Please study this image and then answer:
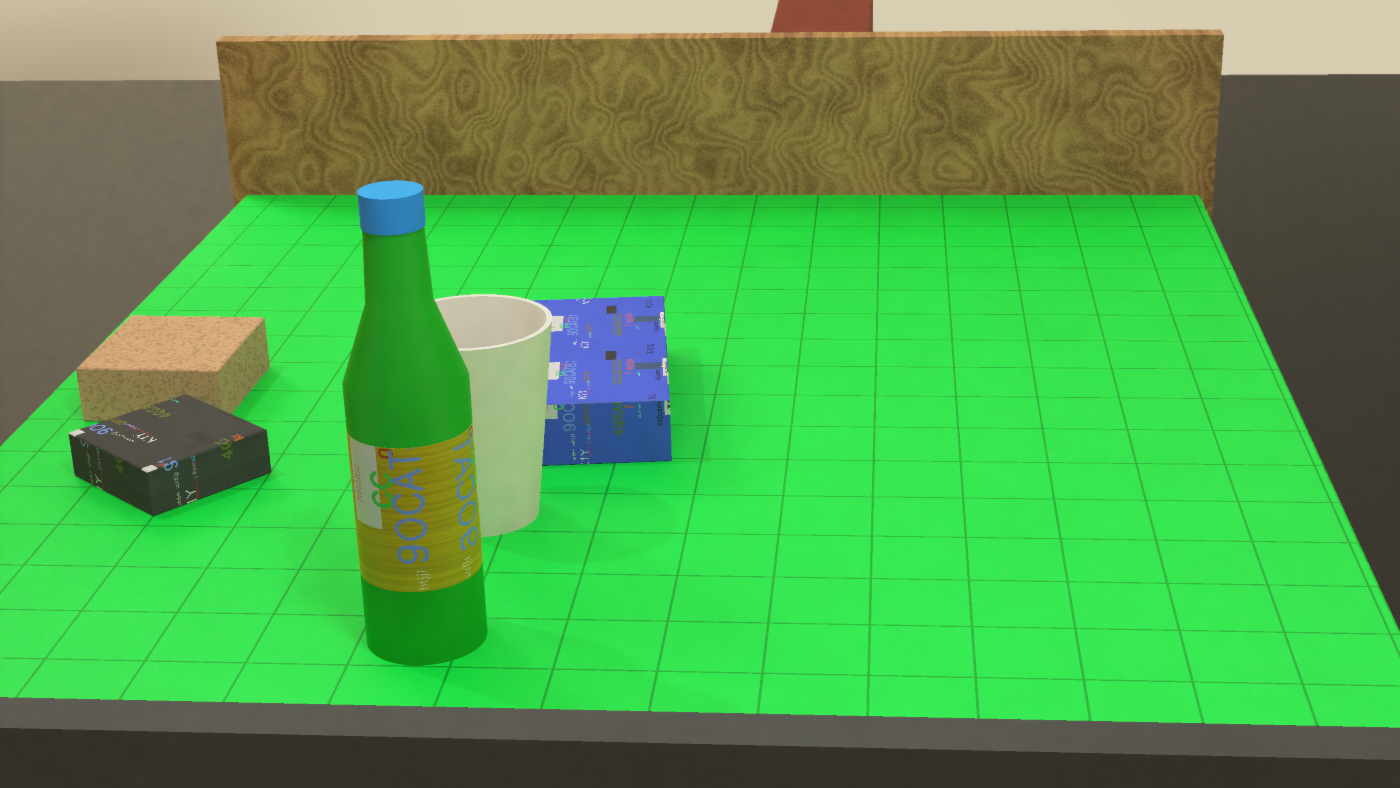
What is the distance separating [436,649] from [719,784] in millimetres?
358

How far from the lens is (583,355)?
130.3cm

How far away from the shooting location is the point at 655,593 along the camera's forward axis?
43.01 inches

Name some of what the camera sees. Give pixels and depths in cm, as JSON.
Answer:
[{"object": "bottle", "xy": [411, 448], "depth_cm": 98.6}]

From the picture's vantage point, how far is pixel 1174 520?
1.157 m

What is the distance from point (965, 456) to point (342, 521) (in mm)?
363

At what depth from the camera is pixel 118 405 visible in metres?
1.322

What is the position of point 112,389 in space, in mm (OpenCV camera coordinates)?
(-366, -3, 1318)

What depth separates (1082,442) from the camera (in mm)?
1259

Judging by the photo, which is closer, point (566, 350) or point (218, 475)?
point (218, 475)

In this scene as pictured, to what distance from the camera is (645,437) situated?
1.242 meters

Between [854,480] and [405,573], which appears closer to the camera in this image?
[405,573]

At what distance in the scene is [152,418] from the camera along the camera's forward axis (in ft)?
4.119

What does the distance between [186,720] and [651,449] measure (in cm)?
55.7

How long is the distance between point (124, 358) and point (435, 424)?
41.9 cm

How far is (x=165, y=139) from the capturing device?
5279 mm

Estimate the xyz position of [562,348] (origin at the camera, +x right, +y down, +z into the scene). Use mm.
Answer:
(-85, -28, 1315)

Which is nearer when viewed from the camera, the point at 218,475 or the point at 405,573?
the point at 405,573
